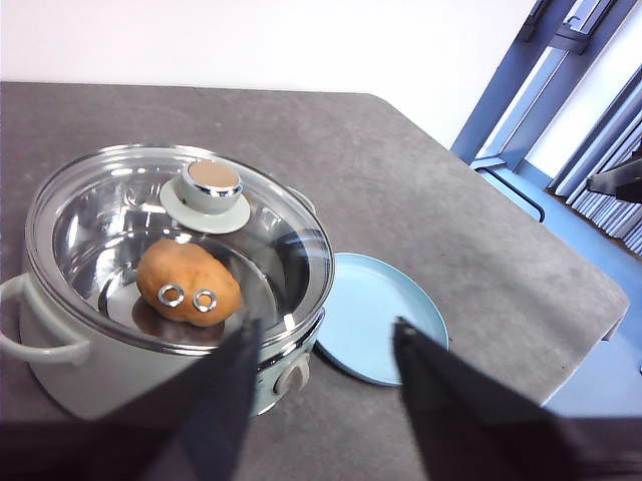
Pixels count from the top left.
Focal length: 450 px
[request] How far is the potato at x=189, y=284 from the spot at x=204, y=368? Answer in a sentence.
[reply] The spot at x=204, y=368 lies at a distance from the potato at x=189, y=284 of about 29.6 cm.
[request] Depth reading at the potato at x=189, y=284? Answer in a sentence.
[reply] Relative to the camera, the potato at x=189, y=284 sits at a depth of 38.0 cm.
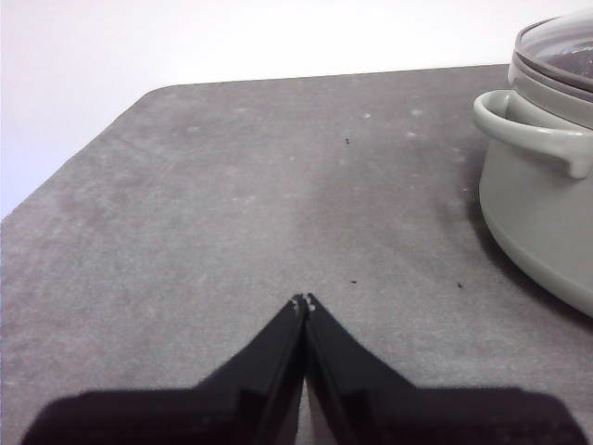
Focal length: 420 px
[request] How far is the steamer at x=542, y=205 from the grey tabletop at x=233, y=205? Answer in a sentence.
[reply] The grey tabletop at x=233, y=205 lies at a distance from the steamer at x=542, y=205 of about 26.6 cm.
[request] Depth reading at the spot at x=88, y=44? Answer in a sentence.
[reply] Relative to the camera, the spot at x=88, y=44 sits at a depth of 72.7 cm.
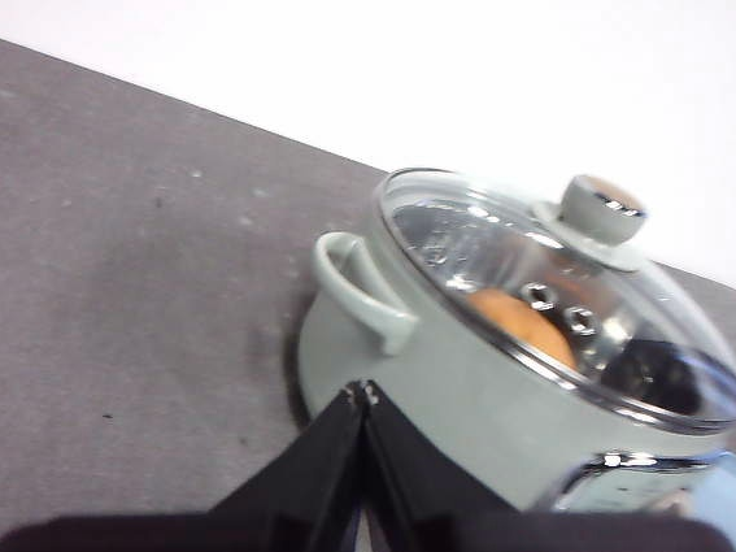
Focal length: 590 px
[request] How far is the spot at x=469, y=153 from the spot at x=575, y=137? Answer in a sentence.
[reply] The spot at x=575, y=137 lies at a distance from the spot at x=469, y=153 of about 16.2 cm.
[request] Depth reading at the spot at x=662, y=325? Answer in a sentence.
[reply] Relative to the camera, the spot at x=662, y=325 sits at a depth of 39.2 cm.
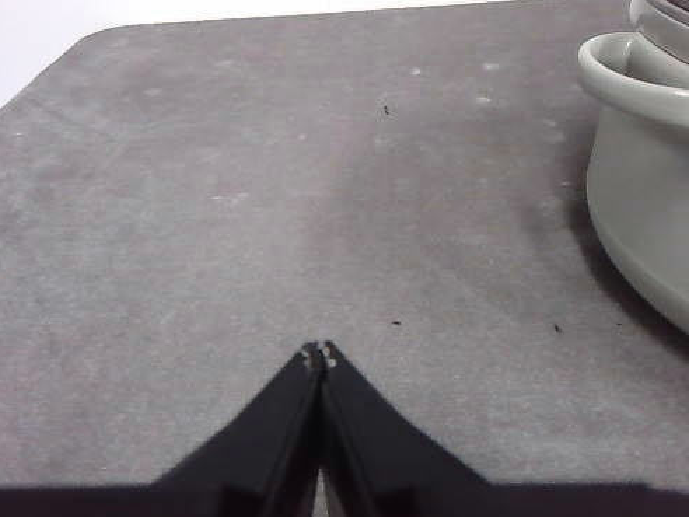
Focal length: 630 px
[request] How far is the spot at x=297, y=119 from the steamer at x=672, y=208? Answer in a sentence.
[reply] The steamer at x=672, y=208 lies at a distance from the spot at x=297, y=119 of about 31.5 cm.
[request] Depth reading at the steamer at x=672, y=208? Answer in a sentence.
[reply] Relative to the camera, the steamer at x=672, y=208 sits at a depth of 25.4 cm.
